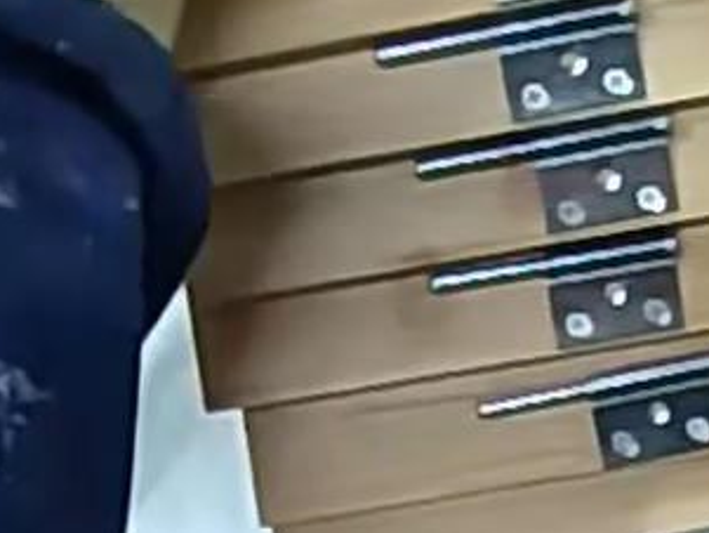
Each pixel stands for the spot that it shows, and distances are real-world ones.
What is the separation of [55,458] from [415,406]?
0.117m

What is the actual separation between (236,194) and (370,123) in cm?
3.6

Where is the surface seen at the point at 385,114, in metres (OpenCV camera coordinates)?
(0.007, -0.033, 0.386)

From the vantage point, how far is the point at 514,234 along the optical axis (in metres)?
0.392

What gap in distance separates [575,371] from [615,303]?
1.9 centimetres

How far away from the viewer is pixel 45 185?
305mm

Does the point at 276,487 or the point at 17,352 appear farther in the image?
the point at 276,487

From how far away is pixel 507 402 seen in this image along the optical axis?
1.362 feet

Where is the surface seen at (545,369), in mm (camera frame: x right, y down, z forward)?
(44, 24, 405)

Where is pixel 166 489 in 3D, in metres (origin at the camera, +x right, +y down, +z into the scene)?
(-0.050, 0.060, 0.487)

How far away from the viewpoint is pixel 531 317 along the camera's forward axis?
402 millimetres

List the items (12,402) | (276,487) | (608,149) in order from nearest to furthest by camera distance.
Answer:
1. (12,402)
2. (608,149)
3. (276,487)

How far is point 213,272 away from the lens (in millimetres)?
406

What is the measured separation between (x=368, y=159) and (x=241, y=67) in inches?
1.39

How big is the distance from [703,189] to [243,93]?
0.104 m

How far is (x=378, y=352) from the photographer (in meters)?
0.412

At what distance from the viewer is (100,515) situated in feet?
1.118

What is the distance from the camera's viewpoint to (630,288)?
40.0 cm

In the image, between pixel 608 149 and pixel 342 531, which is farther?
pixel 342 531

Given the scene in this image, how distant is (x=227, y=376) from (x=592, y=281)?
88 mm

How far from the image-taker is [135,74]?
0.299m

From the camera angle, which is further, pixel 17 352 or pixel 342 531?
pixel 342 531

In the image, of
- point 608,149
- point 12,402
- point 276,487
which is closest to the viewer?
point 12,402
